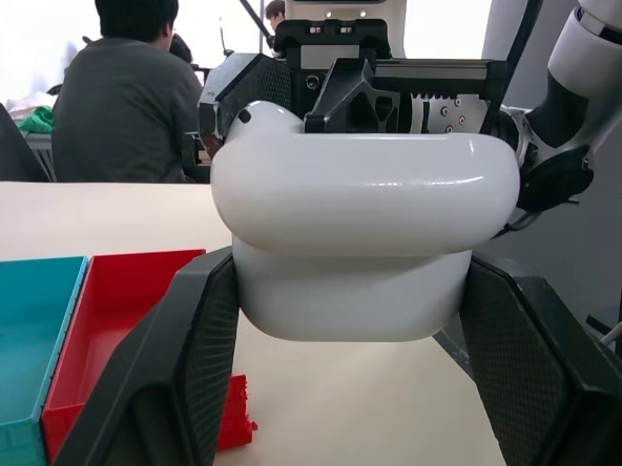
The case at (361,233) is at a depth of 6.9 cm.
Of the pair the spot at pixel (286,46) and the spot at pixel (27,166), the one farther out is the spot at pixel (27,166).
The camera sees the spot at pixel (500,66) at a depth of 13.3 cm.
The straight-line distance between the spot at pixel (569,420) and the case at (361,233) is 4.1 cm.
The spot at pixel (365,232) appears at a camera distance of 6.9 cm.
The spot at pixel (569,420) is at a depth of 5.7 cm.
